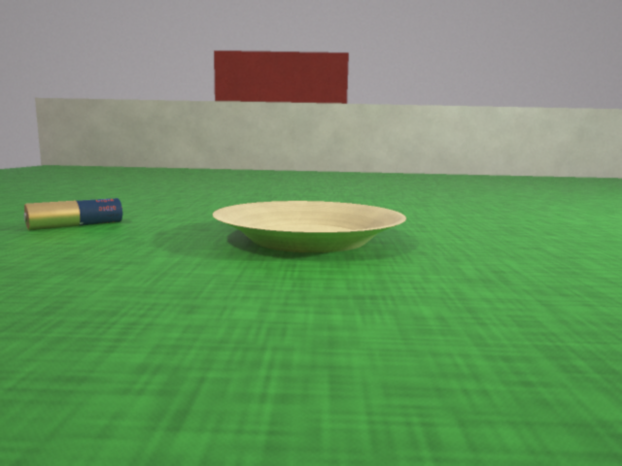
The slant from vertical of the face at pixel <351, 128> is 0 degrees.
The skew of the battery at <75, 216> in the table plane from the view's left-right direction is 39 degrees.
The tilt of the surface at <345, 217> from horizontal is 29 degrees.
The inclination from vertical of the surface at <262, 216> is 61 degrees.
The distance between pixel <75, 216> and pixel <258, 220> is 6 in.
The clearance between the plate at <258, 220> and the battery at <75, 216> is 4 in.
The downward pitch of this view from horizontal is 11 degrees.
